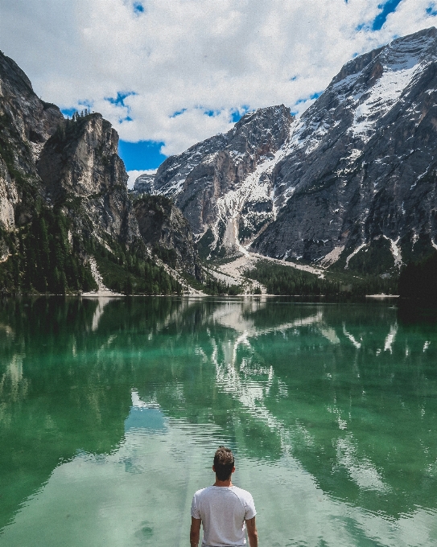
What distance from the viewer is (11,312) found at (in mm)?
75500

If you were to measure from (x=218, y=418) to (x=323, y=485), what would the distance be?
24.0 ft

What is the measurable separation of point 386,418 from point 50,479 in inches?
602

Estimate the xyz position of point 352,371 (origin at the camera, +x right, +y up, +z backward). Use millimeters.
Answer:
(10656, -7800, -30391)

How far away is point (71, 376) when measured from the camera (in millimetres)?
26875

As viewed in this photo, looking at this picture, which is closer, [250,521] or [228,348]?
[250,521]

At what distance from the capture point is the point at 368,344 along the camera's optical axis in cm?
4484

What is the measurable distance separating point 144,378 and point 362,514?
1851 centimetres

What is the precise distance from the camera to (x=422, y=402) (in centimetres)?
2186

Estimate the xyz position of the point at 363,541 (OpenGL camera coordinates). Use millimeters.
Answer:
(3579, -6632, -9414)

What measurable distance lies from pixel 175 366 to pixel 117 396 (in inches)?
366

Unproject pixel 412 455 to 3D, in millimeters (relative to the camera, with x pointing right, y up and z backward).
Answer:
(7425, -6978, -14586)

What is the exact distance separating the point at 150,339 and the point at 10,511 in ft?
115

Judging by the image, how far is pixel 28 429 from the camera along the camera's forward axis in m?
16.8

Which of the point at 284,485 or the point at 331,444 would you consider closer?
the point at 284,485

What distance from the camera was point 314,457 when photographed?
14344mm

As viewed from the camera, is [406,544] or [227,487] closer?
[227,487]

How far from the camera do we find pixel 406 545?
9.26 m

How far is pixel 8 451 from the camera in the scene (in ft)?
47.4

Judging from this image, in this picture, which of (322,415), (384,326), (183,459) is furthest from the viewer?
(384,326)

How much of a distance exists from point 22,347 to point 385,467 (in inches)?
1367

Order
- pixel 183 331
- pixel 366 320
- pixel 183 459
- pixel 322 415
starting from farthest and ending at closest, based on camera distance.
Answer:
pixel 366 320
pixel 183 331
pixel 322 415
pixel 183 459

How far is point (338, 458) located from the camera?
14180 mm
